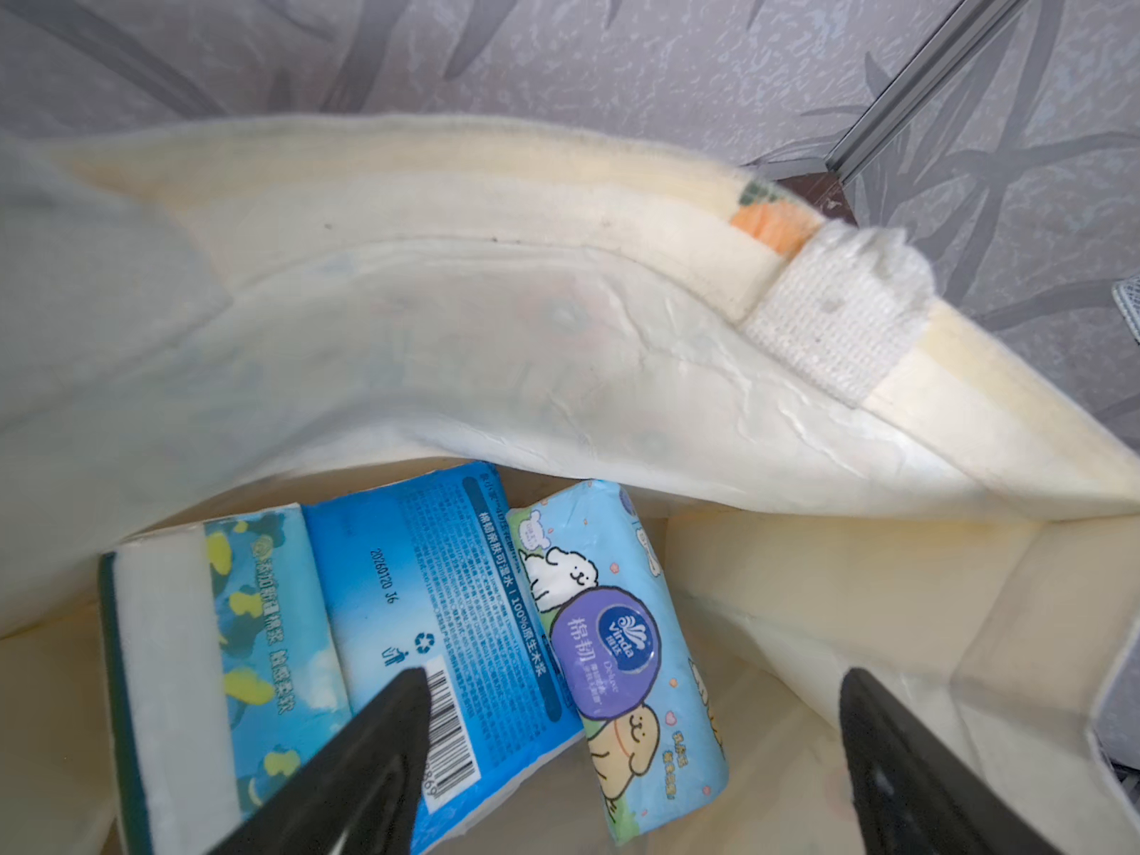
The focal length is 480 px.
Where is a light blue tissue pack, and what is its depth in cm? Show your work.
Pixel: (588, 562)
Edges: (564, 676), (681, 635)
Span in pixels = √((681 − 564)² + (676 − 635)²) = 124 px
Real span ≈ 5.3 cm
Distance from the camera = focal length × real span ÷ span in pixels = 480 × 5.3 ÷ 124 = 20.5 cm
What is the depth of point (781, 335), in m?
0.118
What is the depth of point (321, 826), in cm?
6.4
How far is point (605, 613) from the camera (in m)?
0.212
